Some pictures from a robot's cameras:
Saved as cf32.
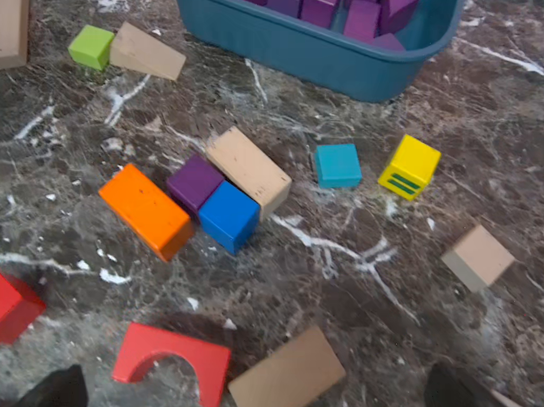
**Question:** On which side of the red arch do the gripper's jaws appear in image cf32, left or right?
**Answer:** right

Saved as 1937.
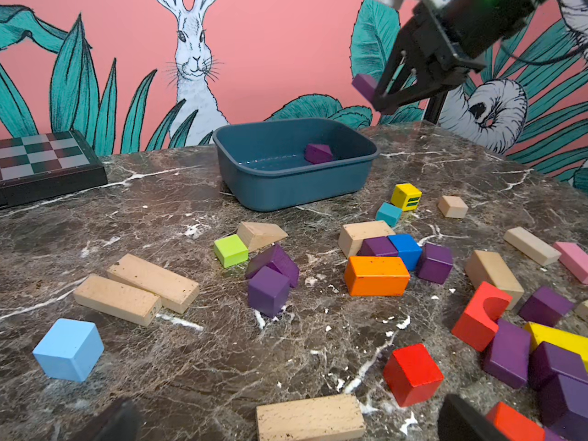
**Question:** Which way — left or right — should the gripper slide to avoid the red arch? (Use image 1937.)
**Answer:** left

